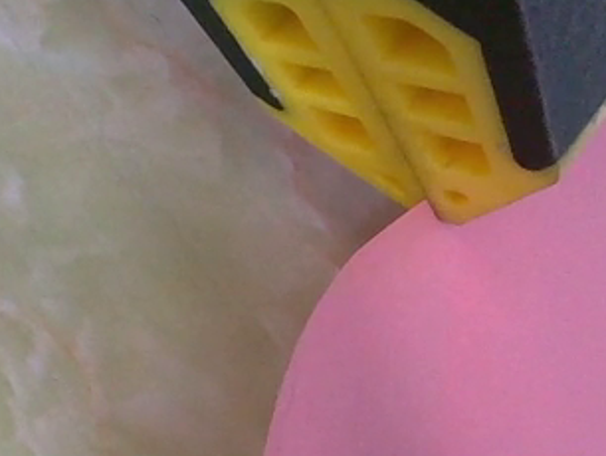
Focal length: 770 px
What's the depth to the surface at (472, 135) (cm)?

10.1 cm

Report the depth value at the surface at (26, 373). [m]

0.129 m

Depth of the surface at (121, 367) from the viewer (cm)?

13.8 cm

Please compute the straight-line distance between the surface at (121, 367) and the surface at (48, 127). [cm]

5.0 cm

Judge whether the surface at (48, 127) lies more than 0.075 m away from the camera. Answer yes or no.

yes

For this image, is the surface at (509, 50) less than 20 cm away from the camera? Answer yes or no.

yes

